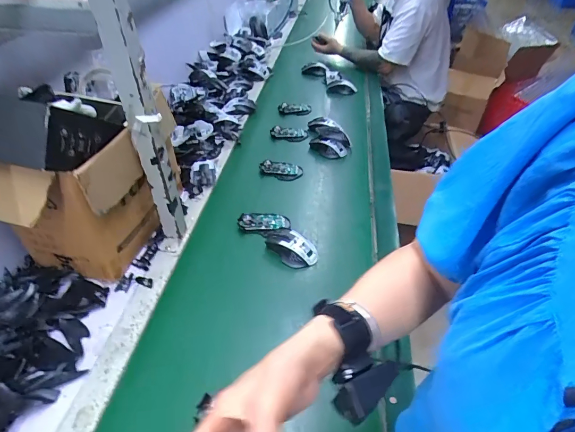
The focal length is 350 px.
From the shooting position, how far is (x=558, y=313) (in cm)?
18.6

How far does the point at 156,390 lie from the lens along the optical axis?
2.273 feet

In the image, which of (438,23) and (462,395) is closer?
(462,395)

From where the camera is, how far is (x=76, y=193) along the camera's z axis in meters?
0.536

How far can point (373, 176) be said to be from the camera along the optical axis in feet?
3.064

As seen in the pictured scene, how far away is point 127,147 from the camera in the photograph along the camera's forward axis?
0.601 metres

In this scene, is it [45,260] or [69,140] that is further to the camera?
[45,260]

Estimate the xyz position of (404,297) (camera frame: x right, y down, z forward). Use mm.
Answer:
(119, 83, 360)

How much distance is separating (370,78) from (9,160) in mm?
1180

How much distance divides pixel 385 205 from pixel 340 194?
0.112 m

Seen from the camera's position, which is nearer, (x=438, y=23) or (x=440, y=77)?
(x=438, y=23)

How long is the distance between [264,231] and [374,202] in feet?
0.932

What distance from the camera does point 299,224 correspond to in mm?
793

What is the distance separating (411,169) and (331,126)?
375 millimetres

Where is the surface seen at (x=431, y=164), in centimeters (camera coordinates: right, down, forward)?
(51.9, -18.7, 127.6)

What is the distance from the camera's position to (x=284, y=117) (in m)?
1.170

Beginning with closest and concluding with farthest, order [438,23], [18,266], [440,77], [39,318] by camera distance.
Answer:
[39,318] → [18,266] → [438,23] → [440,77]

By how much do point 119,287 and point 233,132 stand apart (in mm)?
580

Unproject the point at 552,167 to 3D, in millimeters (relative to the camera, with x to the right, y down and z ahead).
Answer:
(154, -28, 206)

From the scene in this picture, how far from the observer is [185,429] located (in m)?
0.694

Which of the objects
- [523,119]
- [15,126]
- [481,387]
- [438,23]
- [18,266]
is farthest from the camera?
[438,23]

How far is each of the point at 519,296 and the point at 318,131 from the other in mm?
870

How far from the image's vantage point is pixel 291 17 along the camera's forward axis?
73.33 inches
